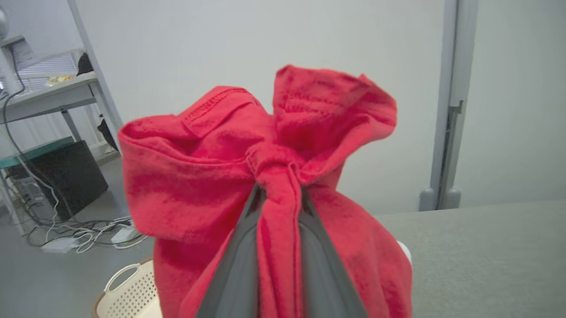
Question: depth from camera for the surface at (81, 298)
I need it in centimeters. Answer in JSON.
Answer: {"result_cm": 81.8}

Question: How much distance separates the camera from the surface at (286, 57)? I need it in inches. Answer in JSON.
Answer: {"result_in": 22.4}

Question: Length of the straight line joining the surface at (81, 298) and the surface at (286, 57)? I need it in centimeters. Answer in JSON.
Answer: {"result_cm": 117.7}

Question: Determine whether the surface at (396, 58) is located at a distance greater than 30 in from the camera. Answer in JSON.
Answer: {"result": false}

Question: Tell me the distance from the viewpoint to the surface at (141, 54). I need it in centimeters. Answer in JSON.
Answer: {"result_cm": 60.4}

